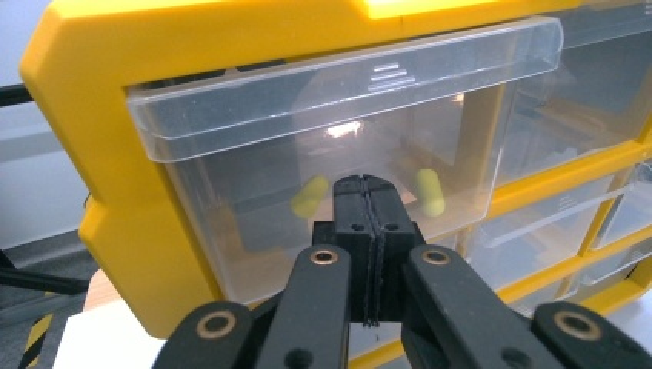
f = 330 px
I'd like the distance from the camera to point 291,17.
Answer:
7.9 cm
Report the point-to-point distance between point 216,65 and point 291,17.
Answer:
2.1 cm
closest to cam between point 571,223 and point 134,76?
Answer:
point 134,76
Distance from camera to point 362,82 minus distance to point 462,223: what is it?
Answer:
-6.4 cm
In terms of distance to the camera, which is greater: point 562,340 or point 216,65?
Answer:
point 216,65
